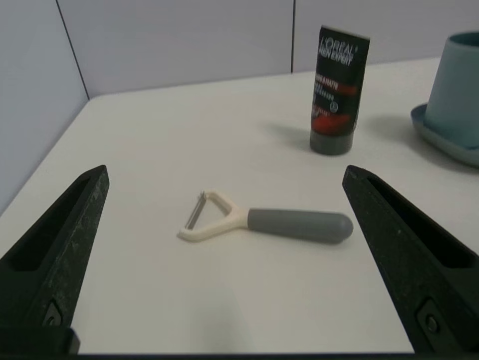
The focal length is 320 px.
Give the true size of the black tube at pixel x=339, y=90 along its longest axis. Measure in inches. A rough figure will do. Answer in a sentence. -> That's around 5 inches.
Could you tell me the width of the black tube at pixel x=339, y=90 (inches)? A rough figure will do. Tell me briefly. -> About 2 inches across.
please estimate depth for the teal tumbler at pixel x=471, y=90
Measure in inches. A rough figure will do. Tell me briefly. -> About 12 inches.
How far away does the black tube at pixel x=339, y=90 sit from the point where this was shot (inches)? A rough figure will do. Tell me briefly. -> Looks like 13 inches.
